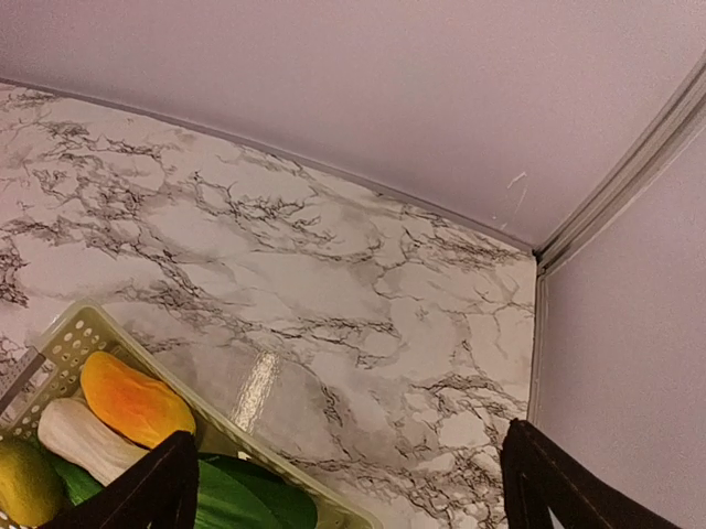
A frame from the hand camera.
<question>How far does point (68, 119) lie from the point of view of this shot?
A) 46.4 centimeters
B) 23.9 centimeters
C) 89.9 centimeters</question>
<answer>A</answer>
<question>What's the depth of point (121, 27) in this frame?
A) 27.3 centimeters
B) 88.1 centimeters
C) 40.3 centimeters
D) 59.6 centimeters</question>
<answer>C</answer>
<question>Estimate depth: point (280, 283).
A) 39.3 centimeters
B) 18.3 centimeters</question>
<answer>A</answer>
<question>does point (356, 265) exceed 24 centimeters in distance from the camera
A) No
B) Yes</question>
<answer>B</answer>
